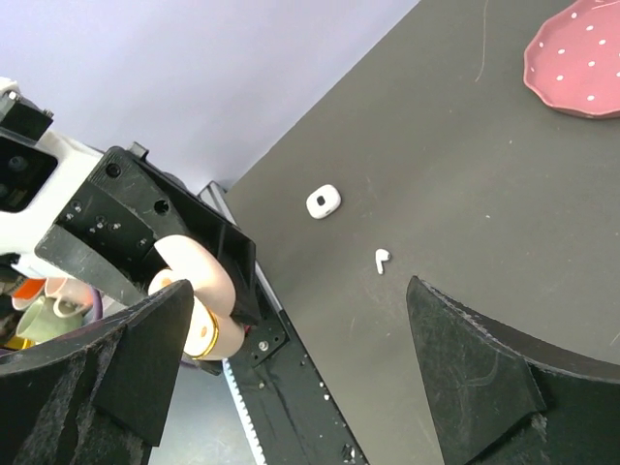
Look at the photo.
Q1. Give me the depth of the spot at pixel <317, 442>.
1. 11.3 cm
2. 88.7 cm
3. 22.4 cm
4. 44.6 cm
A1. 4

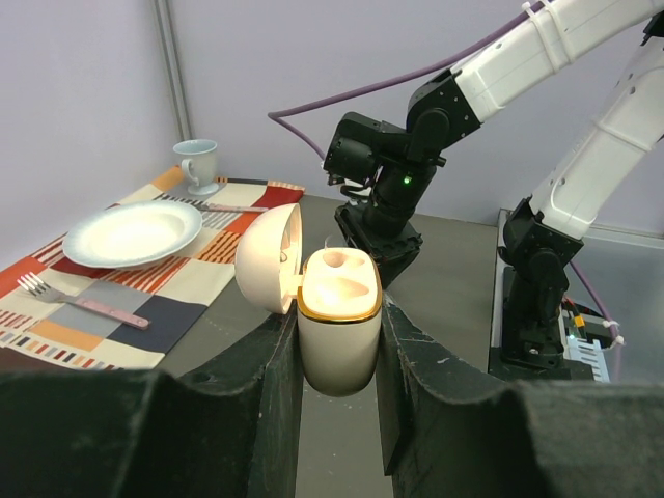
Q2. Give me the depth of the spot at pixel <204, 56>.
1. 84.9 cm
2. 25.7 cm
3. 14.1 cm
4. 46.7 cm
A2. 1

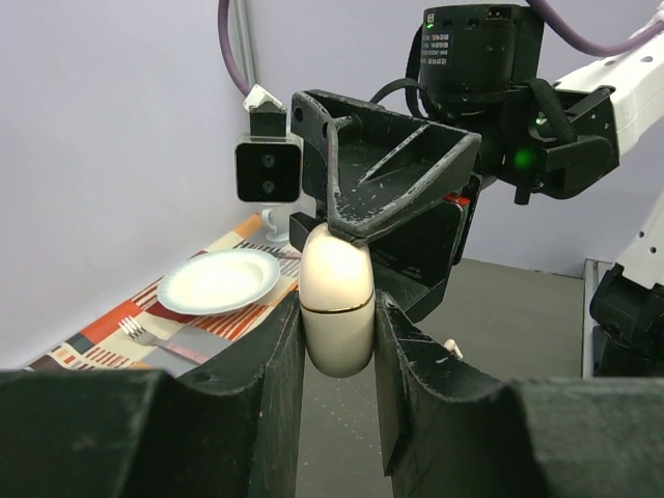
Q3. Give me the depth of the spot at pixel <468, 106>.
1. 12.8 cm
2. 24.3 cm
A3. 2

